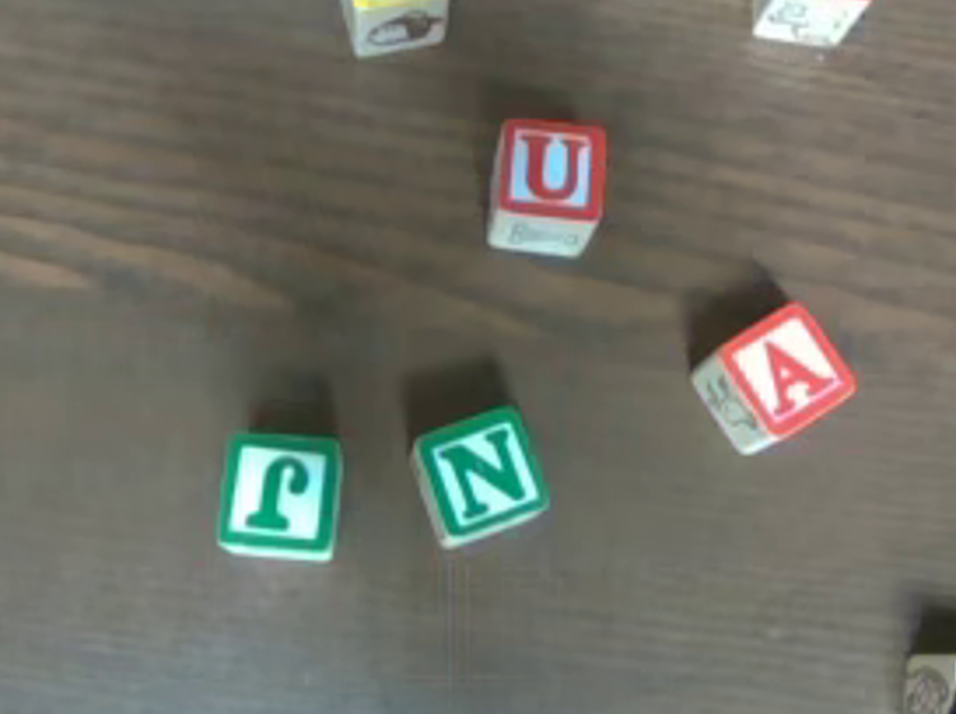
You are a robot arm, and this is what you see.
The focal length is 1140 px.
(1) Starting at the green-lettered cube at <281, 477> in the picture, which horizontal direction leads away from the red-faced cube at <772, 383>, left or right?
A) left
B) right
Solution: A
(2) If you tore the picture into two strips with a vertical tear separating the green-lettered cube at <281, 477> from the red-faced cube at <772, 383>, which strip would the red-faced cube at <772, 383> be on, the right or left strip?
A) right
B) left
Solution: A
